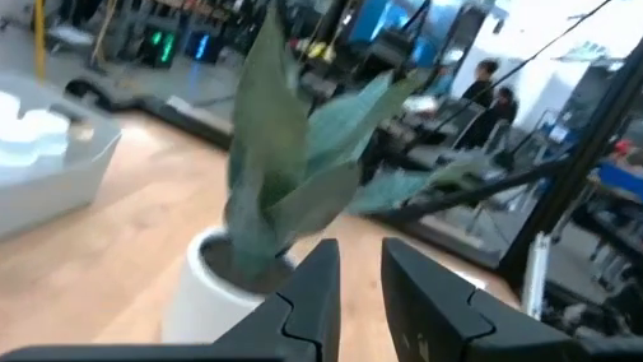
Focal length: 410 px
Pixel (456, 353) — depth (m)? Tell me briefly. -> It's 0.061 meters away.
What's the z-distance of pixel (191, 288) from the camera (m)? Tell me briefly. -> Roughly 0.270 meters.
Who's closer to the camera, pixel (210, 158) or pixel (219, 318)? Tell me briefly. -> Looks like pixel (219, 318).
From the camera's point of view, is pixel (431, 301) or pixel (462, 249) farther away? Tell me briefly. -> Pixel (462, 249), by depth.
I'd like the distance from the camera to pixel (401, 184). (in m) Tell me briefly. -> Estimated at 0.265 meters.
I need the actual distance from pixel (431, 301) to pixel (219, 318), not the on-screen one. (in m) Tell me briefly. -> 0.219 meters
